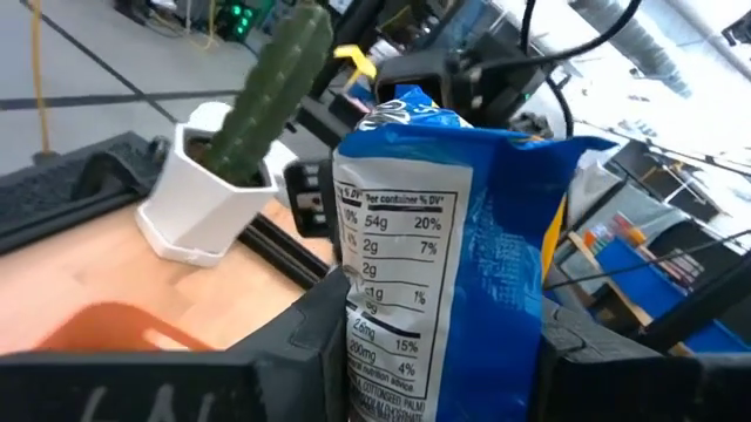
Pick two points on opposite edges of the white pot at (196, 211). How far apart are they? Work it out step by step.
Actual span: about 12.5 cm
Opposite edges: (166, 158), (246, 225)
Span in the image = sqrt((246 - 166)^2 + (225 - 158)^2) = 104 px
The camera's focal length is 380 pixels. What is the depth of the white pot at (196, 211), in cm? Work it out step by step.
Depth = focal length * actual span / span in the image = 380 * 12.5 / 104 = 45.7 cm
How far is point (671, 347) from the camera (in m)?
0.556
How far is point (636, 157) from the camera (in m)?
4.198
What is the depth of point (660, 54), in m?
3.453
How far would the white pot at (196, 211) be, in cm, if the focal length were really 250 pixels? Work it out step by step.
Depth = focal length * actual span / span in the image = 250 * 12.5 / 104 = 30.0 cm
